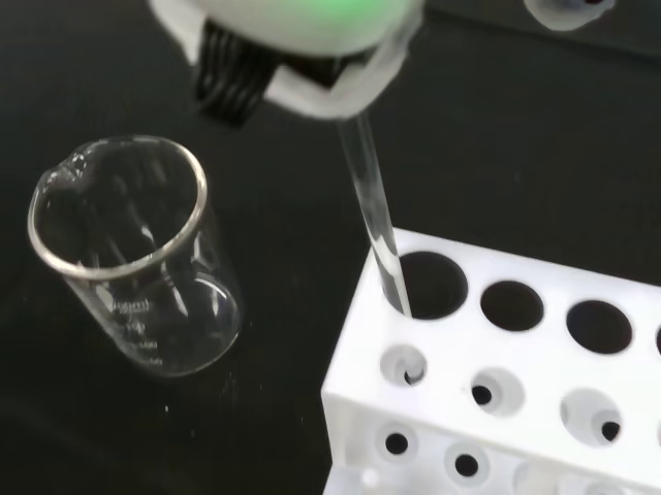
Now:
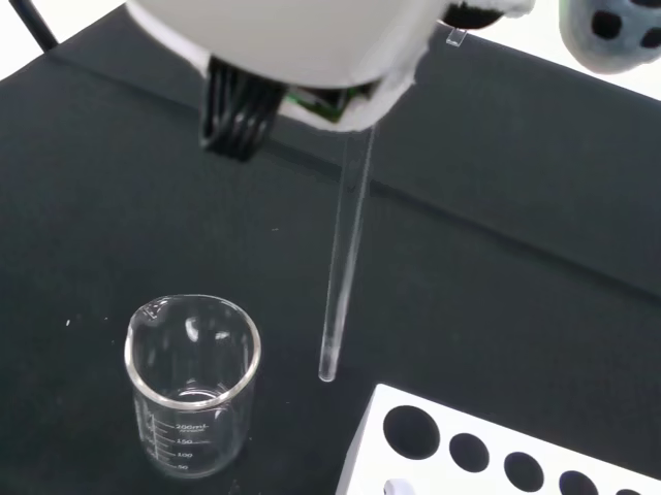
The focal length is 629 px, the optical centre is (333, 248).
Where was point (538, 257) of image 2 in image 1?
[632, 67]
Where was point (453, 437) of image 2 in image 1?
[489, 287]
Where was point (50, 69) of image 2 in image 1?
out of view
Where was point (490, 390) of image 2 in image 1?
[566, 239]
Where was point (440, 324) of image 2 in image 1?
[496, 166]
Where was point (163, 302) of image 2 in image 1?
[89, 152]
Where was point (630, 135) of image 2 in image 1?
out of view
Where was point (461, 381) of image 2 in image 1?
[525, 232]
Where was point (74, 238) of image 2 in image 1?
[45, 120]
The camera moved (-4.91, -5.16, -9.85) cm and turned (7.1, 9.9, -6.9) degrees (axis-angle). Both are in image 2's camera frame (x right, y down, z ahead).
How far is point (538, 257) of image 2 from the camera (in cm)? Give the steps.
Same point in image 1: (632, 67)
Lens distortion: small
Without the rotation = (632, 67) rotated by (-7.1, -9.9, 6.9) degrees = (516, 185)
Disparity in y = 185 - 257 = -72 px
Pixels from centre = 185 - 248 = -63 px
Depth = (focal length * move down - pixels from centre * move ahead) / disparity = (629 * (-5.16) - (-63) * (-9.85)) / (-72) = (-3245.64 - 620.55) / (-72) = -3866.19 / (-72) = 53.7 cm
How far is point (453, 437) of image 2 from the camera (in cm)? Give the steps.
Same point in image 1: (489, 287)
Lens distortion: small
Without the rotation = (489, 287) rotated by (-7.1, -9.9, 6.9) degrees = (369, 376)
Disparity in x = 369 - 453 = -84 px
Pixels from centre = 369 - 333 = 36 px
Depth = (focal length * move right - pixels from centre * move ahead) / disparity = (629 * (-4.91) - 36 * (-9.85)) / (-84) = (-3088.39 - (-354.6)) / (-84) = -2733.79 / (-84) = 32.5 cm
